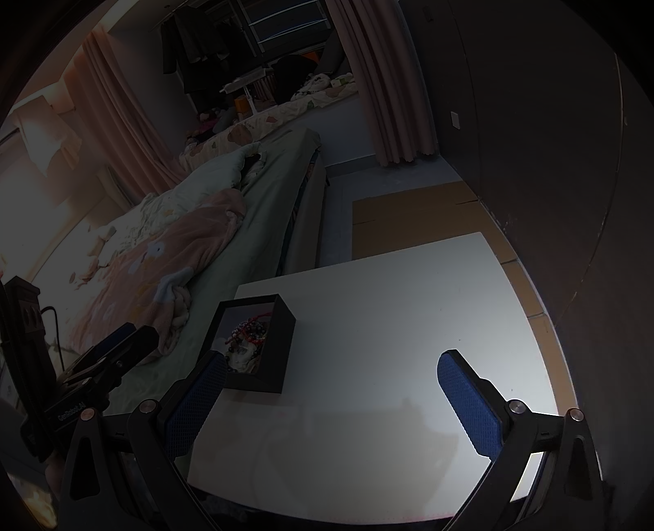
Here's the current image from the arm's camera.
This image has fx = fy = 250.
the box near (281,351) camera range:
31.1 centimeters.
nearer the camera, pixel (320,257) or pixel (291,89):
Pixel (320,257).
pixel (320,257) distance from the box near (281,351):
90.1 centimeters.
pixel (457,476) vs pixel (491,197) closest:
Pixel (457,476).
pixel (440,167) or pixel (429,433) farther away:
Pixel (440,167).
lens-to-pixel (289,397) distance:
28.2 centimeters.
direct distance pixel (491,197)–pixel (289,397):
113.3 centimeters.
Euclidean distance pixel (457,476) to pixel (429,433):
5.7 centimeters.
